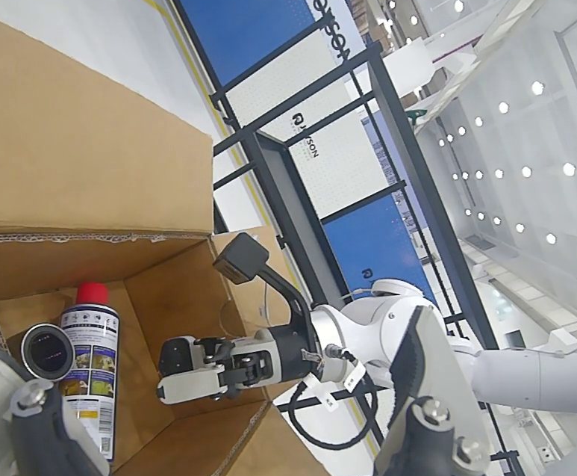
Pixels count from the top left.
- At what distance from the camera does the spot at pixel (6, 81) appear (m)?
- 0.197 metres
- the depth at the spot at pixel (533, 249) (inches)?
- 231.7 inches
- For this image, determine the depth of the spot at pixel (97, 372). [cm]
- 30.4 centimetres
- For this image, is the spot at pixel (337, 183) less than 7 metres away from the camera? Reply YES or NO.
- YES
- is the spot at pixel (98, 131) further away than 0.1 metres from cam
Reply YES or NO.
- YES
